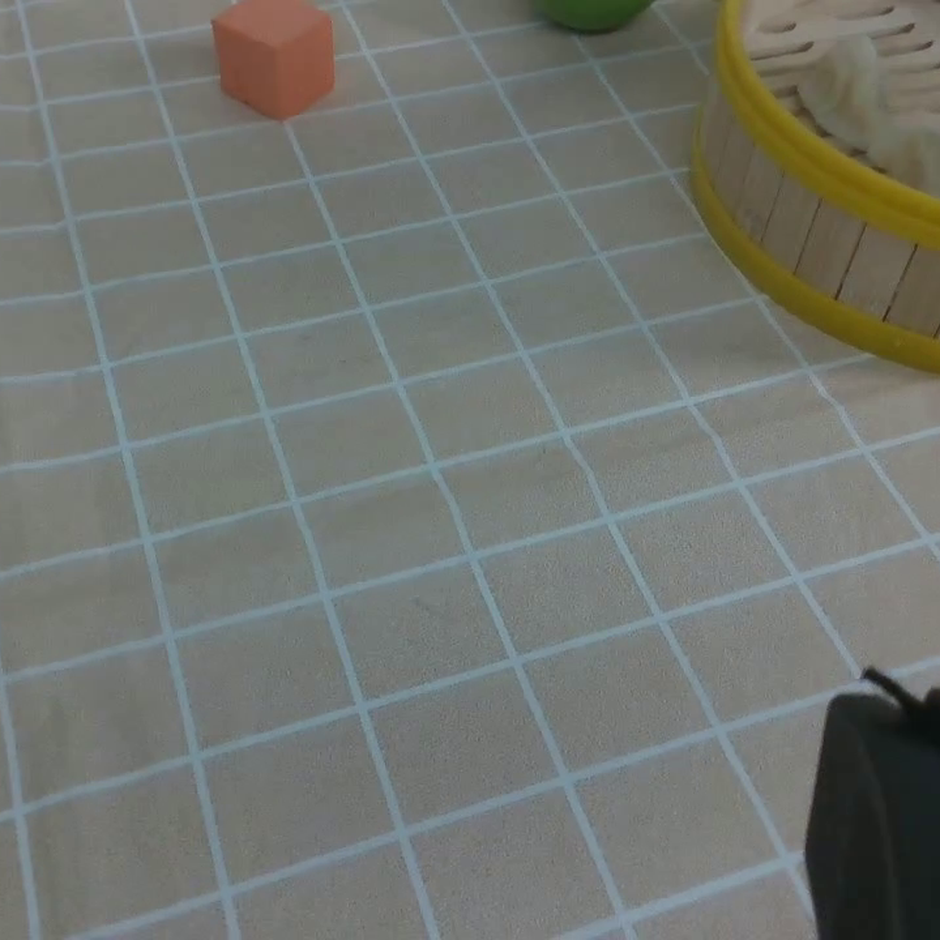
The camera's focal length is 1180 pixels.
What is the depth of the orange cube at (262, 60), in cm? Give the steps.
True span ≈ 4.8 cm
Opposite edges: (218, 60), (333, 60)
Apparent span = 333 - 218 = 115 px
Distance = focal length * true span / apparent span = 1180 * 4.8 / 115 = 49.3 cm
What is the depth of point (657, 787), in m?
0.325
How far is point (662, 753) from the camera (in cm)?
33.2
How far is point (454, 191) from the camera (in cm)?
48.3
